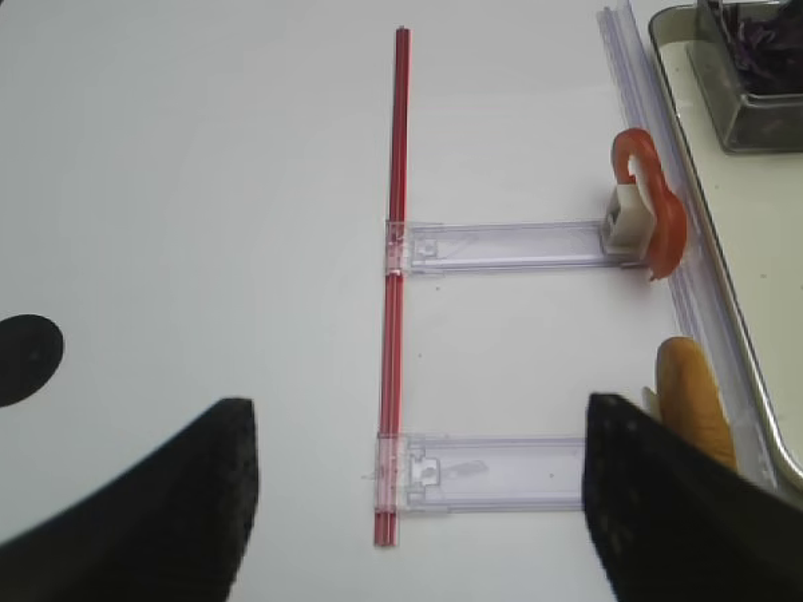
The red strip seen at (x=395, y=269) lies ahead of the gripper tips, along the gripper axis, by 26.3 cm.
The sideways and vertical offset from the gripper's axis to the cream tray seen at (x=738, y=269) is 18.5 cm right and 5.6 cm down.
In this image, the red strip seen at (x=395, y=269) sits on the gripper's left.
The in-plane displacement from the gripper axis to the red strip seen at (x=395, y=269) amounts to 1.1 cm left and 6.0 cm down.
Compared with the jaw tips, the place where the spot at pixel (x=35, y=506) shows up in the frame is lower.
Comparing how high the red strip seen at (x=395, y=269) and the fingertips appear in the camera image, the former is higher.
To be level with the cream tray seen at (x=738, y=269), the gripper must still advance 25.1 cm.
